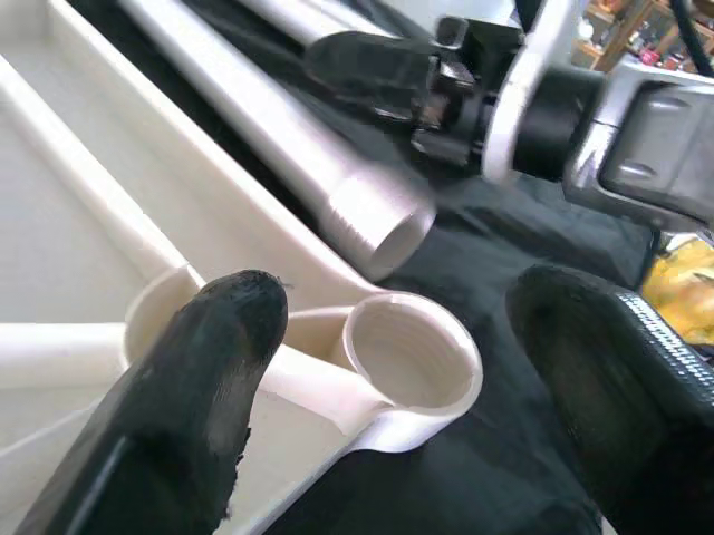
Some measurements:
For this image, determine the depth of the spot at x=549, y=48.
Around 18.2cm.
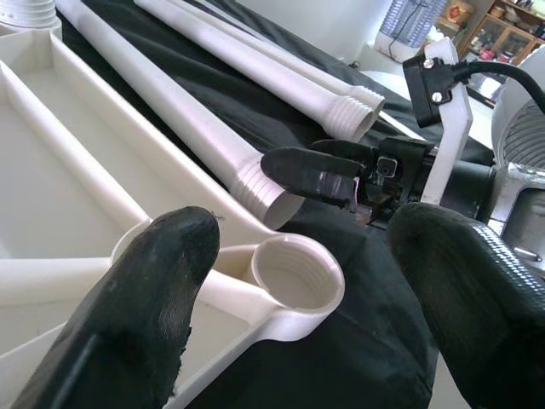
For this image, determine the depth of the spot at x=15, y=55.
Around 27.0cm.
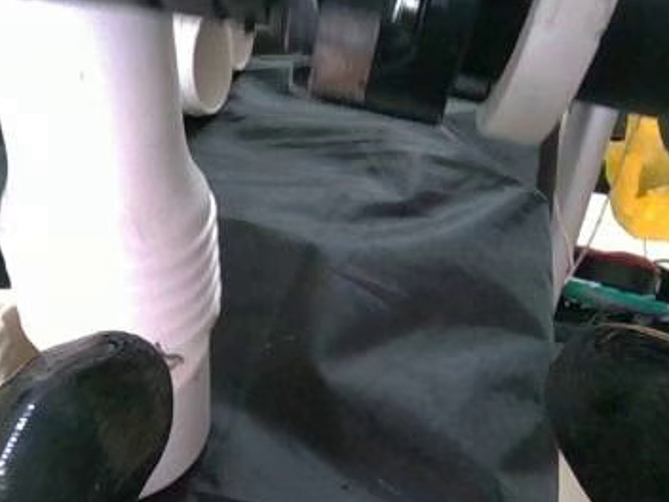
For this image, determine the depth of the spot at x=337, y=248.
Around 29.7cm.
